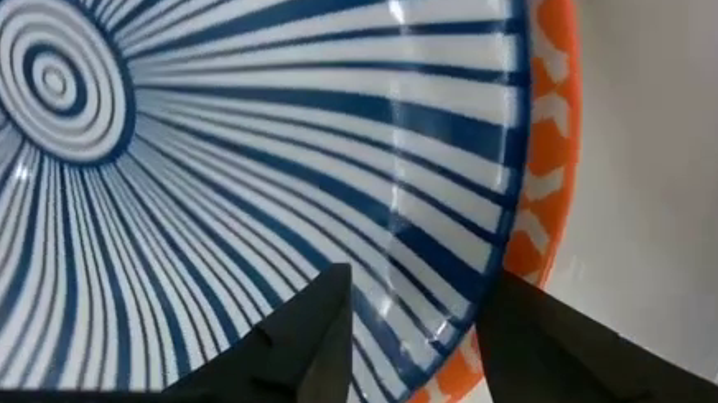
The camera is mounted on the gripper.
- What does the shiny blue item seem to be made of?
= It looks like glazed ceramic or a glossy plastic such as melamine.
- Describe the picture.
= A blue and white striped plate lies over an orange and white patterned one on a pale surface, with dark gripper fingers at the plate's edge.
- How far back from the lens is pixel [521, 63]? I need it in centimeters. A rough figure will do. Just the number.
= 9
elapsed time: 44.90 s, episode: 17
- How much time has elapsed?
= 44.90 s
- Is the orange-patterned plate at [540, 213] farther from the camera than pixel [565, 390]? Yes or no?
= Yes.
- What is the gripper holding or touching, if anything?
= Seemingly the rim of a striped plate
